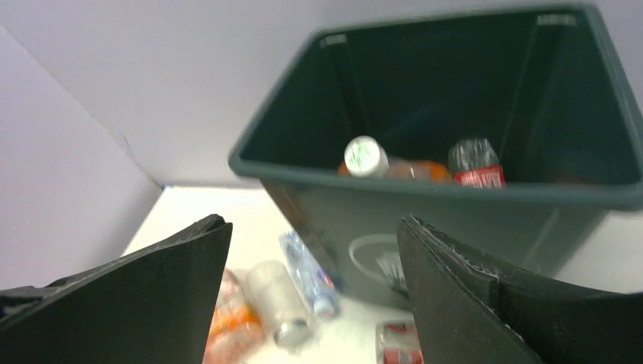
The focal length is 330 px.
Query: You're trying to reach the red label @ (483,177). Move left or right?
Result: right
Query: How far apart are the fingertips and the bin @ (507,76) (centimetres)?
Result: 38.3
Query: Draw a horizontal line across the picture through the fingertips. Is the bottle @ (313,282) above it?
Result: no
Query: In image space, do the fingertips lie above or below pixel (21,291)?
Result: above
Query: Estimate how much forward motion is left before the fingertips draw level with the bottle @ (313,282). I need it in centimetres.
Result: 13.9
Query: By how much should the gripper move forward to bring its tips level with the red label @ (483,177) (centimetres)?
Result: 20.9
